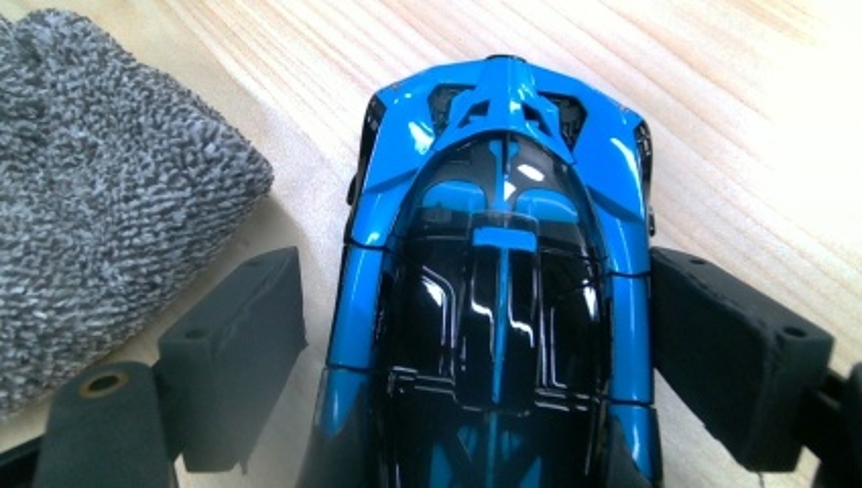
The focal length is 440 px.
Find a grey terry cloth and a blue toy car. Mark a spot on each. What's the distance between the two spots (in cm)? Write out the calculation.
Grey terry cloth: pixel (135, 177), depth ≈ 9.8 cm
Blue toy car: pixel (486, 383), depth ≈ 7.0 cm
Gap across the image ≈ 8.3 cm
Depth gap = 9.8 − 7.0 = 2.8 cm
Straight-line distance = √(gap across the image² + depth gap²) = √(8.3² + 2.8²) = 8.8 cm
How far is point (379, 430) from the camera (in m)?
0.071
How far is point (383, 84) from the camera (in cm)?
13.7
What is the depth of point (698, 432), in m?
0.100
